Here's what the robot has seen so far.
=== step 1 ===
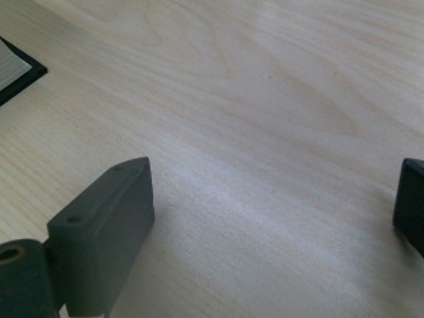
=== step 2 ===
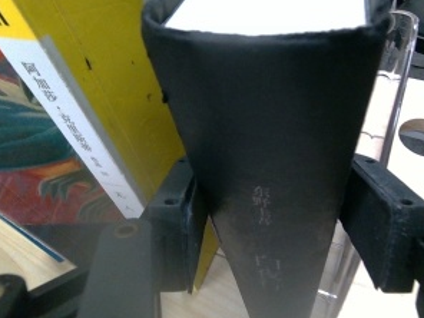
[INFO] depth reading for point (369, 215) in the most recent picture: 7.7 cm
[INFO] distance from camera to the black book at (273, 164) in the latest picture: 6.1 cm
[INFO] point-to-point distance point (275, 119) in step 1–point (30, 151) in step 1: 9.3 cm
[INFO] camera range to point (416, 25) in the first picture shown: 13.7 cm
